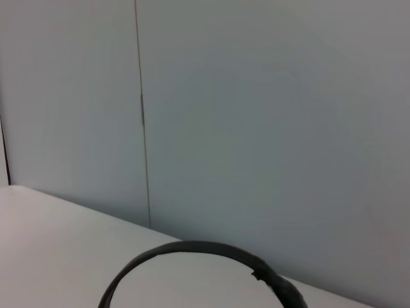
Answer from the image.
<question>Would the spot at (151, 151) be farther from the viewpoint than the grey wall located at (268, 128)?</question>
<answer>Yes.</answer>
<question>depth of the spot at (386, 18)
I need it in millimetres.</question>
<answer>Around 350 millimetres.</answer>
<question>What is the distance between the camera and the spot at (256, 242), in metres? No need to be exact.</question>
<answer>Around 0.50 metres.</answer>
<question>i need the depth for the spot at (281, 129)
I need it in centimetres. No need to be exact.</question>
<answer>Around 44 centimetres.</answer>
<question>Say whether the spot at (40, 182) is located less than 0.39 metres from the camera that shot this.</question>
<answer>No.</answer>
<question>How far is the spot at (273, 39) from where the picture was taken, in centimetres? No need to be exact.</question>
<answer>Around 43 centimetres.</answer>
